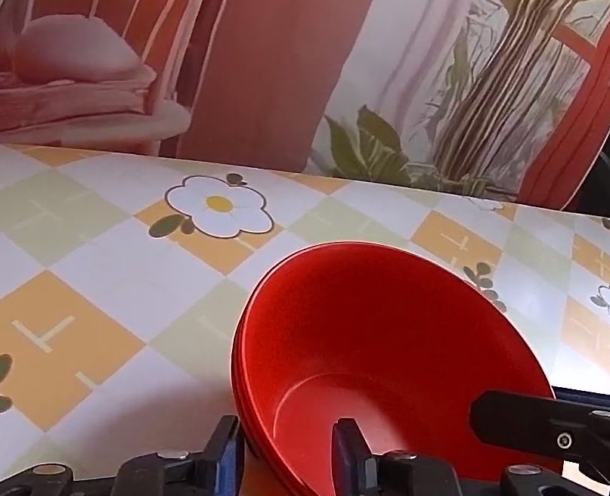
**What's the z-distance of point (509, 41) from the camera?**
49 centimetres

**What's the z-distance of point (305, 34) from the camera?**
42 centimetres

**What's the z-distance of point (541, 149) from the camera?**
61 centimetres

**What's the z-distance of point (323, 211) from the camera?**
33 centimetres

**What's the z-distance of point (4, 74) from the camera?**
33 centimetres

